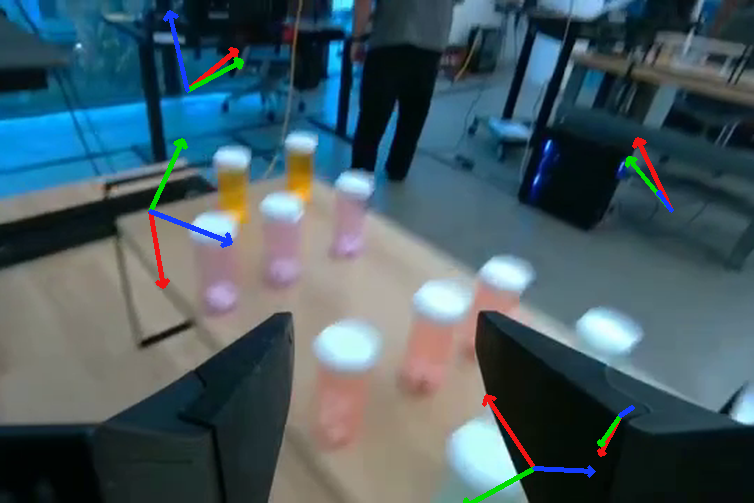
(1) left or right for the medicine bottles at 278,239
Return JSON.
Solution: {"result": "left"}
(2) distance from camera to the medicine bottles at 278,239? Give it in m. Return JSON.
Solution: {"result_m": 0.306}
